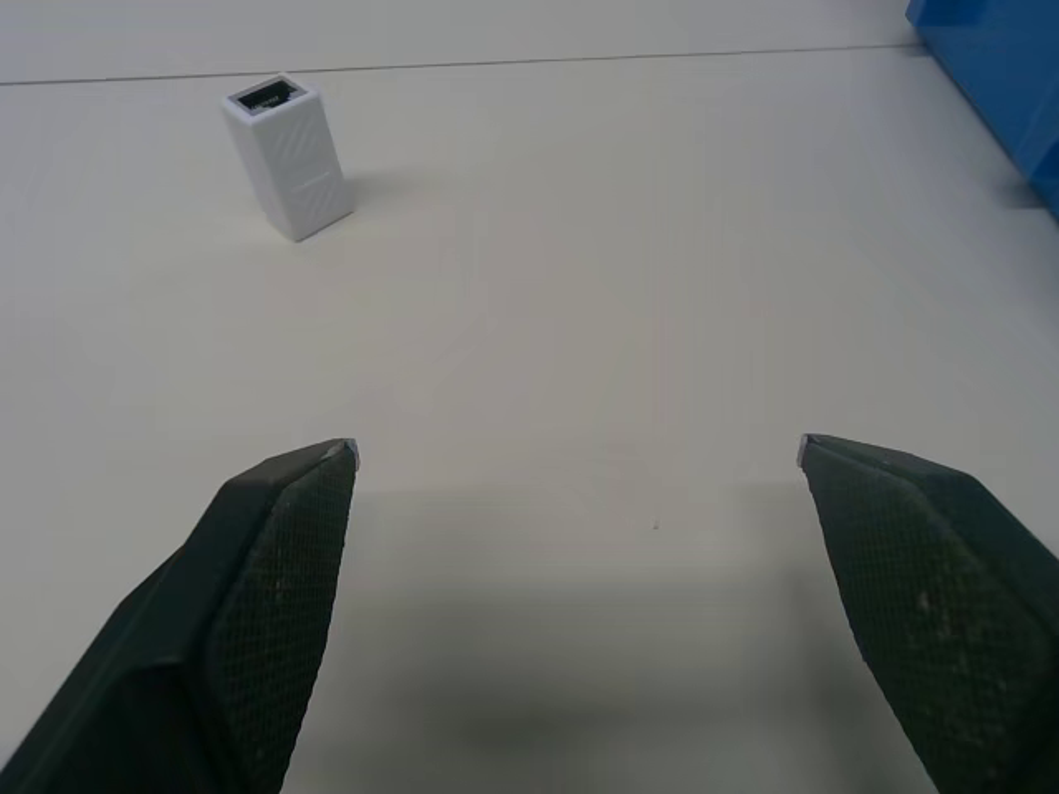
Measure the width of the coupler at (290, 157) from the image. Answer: 2.5 cm
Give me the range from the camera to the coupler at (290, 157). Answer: 16.7 cm
